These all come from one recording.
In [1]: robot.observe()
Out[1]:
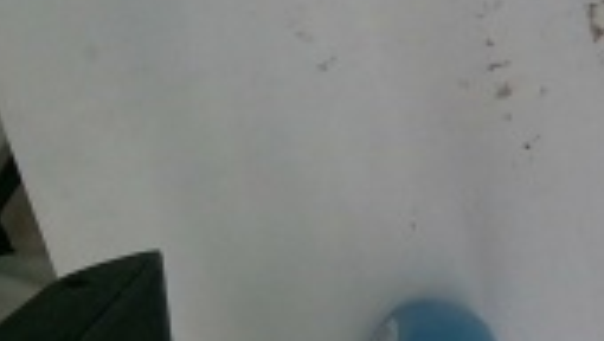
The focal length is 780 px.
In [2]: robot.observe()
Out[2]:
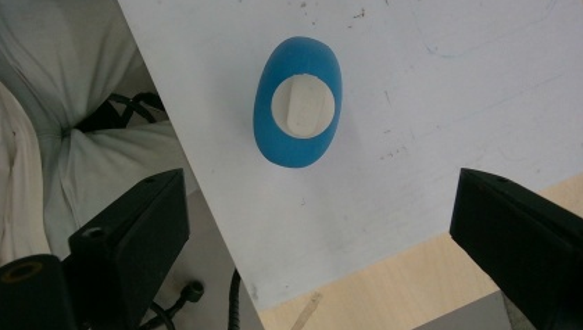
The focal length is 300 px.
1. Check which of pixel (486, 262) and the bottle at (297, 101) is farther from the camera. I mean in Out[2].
the bottle at (297, 101)
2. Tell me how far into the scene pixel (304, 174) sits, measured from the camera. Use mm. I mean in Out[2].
about 346 millimeters
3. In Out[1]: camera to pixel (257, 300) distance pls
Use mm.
about 305 millimeters
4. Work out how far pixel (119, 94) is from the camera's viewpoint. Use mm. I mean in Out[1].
about 309 millimeters
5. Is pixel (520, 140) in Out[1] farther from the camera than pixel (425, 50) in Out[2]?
no
